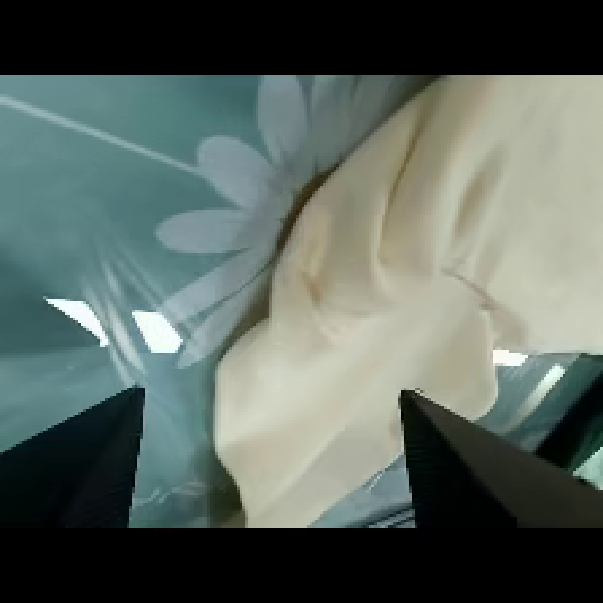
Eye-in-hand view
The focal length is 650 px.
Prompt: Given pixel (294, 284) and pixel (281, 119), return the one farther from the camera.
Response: pixel (294, 284)

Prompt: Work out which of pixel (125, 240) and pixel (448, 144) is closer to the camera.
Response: pixel (125, 240)

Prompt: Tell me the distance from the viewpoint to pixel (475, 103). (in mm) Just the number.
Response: 214

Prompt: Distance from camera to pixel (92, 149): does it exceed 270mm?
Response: no

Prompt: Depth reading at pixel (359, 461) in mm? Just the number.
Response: 346

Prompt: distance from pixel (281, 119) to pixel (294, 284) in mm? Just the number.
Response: 63

